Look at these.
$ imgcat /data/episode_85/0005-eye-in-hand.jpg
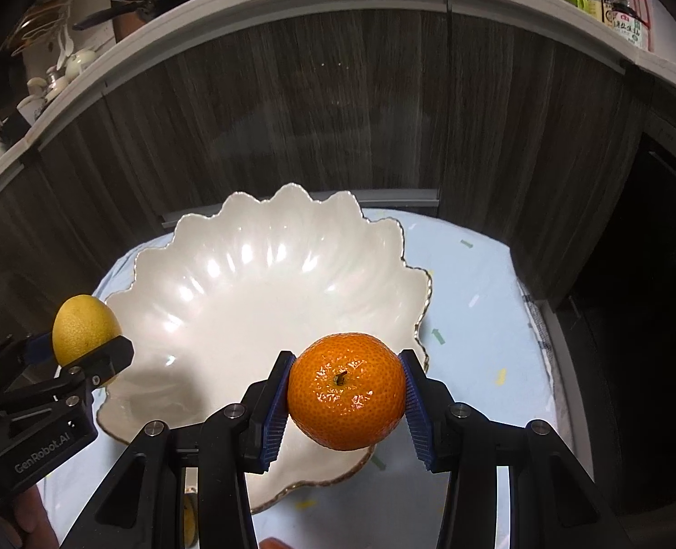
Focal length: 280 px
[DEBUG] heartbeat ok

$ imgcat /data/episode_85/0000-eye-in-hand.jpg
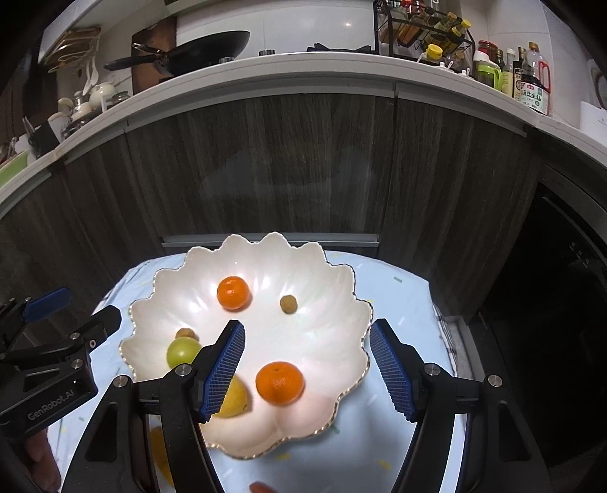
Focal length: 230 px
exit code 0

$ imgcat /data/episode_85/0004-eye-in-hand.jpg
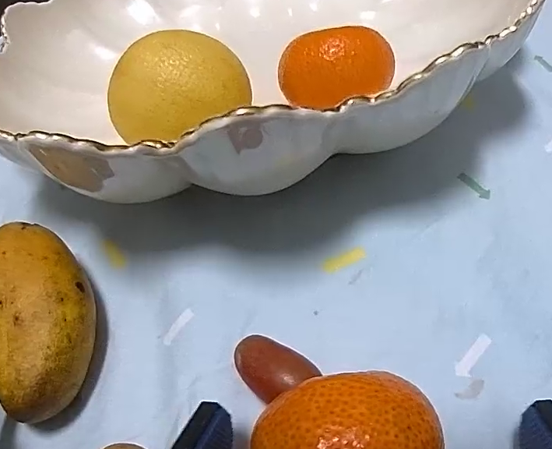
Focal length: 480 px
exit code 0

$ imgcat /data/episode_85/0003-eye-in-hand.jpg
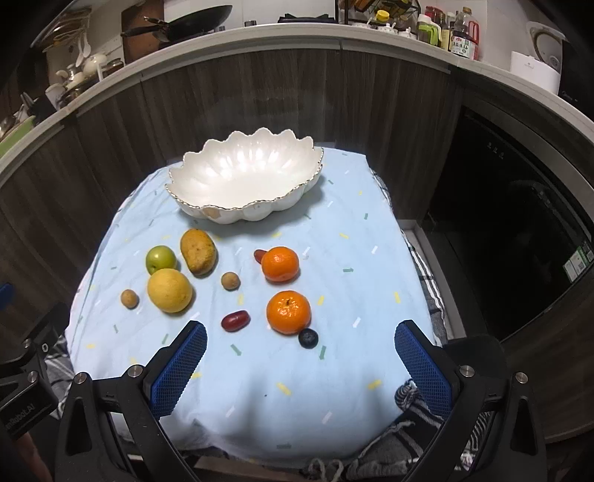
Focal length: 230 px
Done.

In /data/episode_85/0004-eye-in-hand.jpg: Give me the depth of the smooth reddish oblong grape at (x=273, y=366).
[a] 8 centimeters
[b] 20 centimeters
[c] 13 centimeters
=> c
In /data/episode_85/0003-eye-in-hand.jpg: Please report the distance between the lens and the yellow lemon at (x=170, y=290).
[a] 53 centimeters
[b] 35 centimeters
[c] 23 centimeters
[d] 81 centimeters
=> c
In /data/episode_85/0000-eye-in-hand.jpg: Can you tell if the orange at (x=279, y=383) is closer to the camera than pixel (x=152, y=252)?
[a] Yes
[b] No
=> a
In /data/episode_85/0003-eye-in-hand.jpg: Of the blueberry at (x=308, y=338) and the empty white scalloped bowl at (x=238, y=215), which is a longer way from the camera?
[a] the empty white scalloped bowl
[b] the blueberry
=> a
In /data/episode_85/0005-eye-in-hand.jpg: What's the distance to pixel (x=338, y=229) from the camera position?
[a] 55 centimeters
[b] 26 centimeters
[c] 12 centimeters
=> b
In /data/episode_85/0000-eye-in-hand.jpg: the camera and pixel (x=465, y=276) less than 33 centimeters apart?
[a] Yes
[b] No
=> b
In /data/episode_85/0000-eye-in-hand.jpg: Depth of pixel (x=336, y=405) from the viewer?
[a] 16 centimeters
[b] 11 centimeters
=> a
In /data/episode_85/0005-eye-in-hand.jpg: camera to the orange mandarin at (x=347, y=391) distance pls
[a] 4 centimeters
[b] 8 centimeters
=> b
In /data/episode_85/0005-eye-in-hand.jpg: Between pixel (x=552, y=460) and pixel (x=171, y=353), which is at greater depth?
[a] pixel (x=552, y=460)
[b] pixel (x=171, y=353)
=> b
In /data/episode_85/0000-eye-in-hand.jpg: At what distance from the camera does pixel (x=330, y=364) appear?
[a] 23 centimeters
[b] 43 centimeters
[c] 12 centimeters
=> a
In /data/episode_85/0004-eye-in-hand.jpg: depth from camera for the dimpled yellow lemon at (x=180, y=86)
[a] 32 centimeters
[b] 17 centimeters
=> b
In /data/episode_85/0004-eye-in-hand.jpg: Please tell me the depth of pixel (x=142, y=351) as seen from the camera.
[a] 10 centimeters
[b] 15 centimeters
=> b
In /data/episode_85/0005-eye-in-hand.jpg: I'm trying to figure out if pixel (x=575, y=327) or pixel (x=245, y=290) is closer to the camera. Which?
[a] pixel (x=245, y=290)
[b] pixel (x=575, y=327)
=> a
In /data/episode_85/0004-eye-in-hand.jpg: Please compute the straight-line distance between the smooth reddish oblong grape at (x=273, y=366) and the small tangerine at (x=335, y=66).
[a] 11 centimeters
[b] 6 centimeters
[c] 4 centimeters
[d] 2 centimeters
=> a
